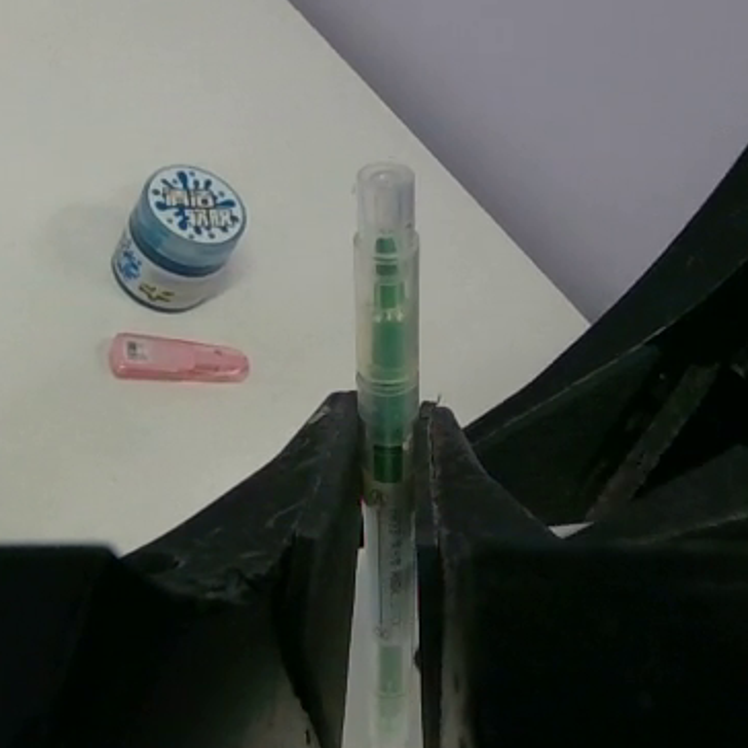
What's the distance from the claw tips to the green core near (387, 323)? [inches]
Around 1.2 inches, I'd say.
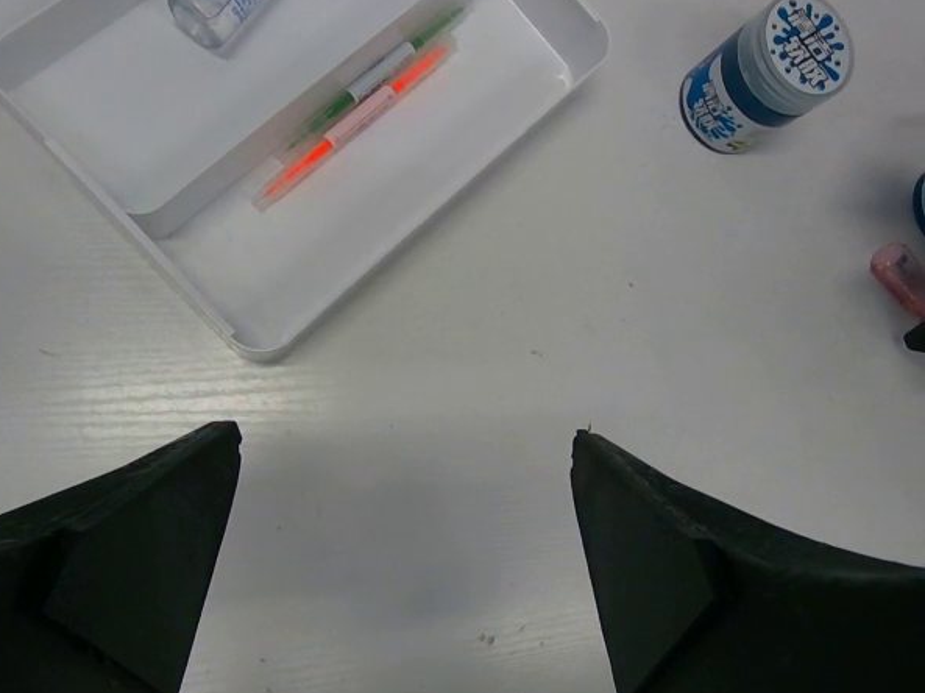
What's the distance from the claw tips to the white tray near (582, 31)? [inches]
Around 12.1 inches, I'd say.
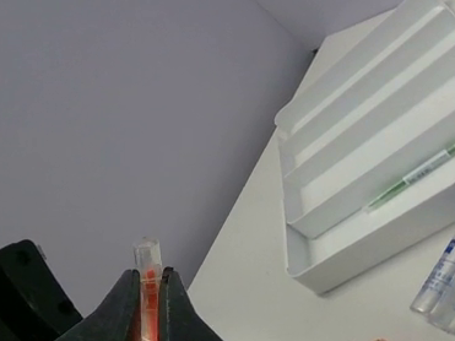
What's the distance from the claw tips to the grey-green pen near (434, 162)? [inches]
Around 17.0 inches, I'd say.
